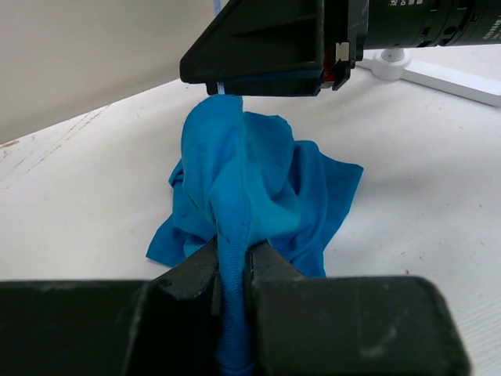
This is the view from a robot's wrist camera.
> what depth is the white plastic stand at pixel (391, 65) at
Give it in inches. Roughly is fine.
19 in
